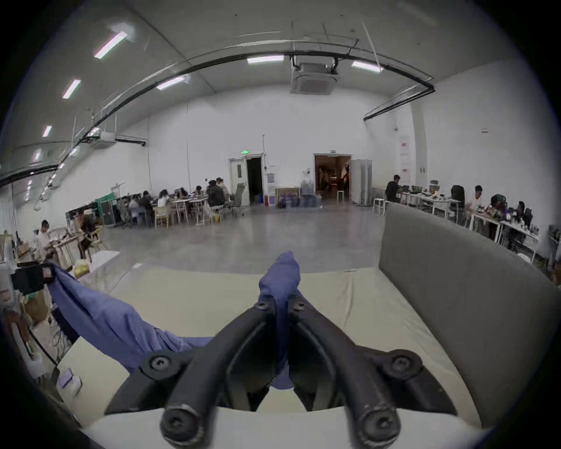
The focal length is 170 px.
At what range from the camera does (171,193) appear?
669.2 cm

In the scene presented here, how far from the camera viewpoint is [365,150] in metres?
6.181

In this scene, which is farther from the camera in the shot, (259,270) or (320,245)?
(320,245)

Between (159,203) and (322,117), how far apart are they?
686.1 cm

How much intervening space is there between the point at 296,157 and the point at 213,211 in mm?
3904

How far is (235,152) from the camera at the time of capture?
629.3 centimetres

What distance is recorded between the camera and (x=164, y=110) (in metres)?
5.513

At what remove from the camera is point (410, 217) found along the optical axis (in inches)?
29.10

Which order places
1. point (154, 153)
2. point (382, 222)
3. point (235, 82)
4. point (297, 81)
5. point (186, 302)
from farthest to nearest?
point (154, 153), point (235, 82), point (382, 222), point (297, 81), point (186, 302)

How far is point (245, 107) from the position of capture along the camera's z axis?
5.717m

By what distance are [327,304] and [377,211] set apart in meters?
5.457

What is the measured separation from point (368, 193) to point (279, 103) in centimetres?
509.7

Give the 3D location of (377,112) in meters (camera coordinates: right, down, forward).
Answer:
(3.701, -4.283, 4.663)

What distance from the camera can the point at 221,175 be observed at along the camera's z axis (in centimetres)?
656.1

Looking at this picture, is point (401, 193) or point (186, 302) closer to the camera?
point (186, 302)

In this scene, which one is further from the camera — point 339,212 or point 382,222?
point 339,212

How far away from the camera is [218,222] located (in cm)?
479.1

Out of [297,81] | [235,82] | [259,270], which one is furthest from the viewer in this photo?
[235,82]

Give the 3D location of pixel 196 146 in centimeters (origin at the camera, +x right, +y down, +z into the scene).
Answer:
(-368.5, -343.2, 614.4)

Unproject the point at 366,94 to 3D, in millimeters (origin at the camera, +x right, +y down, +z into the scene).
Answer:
(3917, -5911, 5324)

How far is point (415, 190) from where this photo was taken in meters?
3.874

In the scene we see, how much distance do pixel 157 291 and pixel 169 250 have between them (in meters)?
2.383

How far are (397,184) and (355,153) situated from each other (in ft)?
9.436
